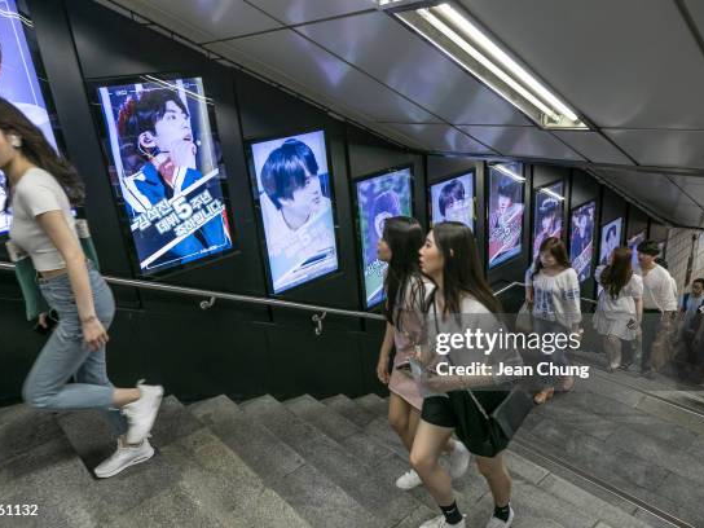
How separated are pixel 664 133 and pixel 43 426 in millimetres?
3720

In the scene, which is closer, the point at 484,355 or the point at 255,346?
the point at 484,355

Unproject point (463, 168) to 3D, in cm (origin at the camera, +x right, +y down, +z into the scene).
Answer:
(138, -117, 581)

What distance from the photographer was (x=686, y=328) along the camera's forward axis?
13.1ft

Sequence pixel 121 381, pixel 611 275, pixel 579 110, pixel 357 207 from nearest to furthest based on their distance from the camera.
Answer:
1. pixel 579 110
2. pixel 121 381
3. pixel 611 275
4. pixel 357 207

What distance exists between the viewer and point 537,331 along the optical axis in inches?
136

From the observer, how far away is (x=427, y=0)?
203 cm

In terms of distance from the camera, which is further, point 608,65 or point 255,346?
point 255,346

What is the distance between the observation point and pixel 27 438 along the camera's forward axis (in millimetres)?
2317

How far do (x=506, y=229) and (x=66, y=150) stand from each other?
5.35 meters

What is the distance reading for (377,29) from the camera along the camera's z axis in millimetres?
2475

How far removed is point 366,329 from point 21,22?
3.97 metres

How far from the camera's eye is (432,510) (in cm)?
234

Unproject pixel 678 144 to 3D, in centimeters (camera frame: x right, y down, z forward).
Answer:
(192, -70, 279)

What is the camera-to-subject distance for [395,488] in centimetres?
252

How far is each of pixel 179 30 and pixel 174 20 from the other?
4.8 inches

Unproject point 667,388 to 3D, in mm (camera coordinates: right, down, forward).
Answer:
(2576, 1021, 3872)

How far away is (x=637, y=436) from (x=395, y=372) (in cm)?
218

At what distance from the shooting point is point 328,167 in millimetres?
4456

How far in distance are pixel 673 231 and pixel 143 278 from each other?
36.8 ft

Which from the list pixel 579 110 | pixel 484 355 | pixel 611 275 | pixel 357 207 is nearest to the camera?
pixel 484 355

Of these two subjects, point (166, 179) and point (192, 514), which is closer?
point (192, 514)

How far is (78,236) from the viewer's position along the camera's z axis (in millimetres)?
1872
